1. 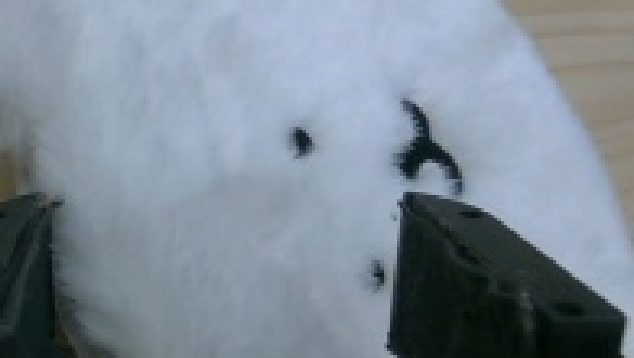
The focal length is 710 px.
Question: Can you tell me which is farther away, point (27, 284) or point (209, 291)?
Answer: point (209, 291)

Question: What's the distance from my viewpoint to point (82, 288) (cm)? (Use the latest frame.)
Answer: 8.6 centimetres

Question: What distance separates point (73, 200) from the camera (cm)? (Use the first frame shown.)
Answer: 8.9 centimetres

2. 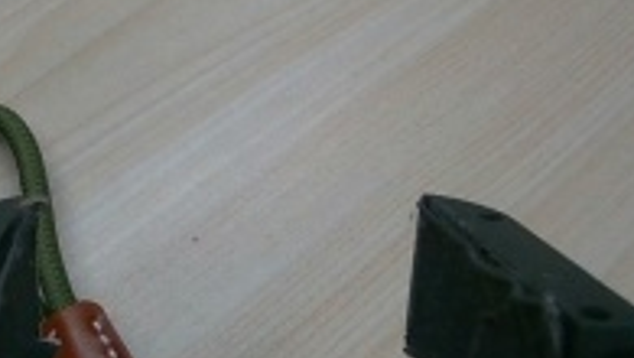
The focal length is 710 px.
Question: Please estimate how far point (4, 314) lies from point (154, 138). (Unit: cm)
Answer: 11.8 centimetres

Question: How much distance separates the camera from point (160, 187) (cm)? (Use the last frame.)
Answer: 18.7 centimetres

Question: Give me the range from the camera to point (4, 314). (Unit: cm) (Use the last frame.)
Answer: 7.9 centimetres

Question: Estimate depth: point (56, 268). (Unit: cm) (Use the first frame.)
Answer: 8.6 centimetres

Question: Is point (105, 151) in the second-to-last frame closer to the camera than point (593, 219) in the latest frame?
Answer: yes

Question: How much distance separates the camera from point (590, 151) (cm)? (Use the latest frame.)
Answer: 22.9 centimetres

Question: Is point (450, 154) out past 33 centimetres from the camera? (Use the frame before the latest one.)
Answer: no

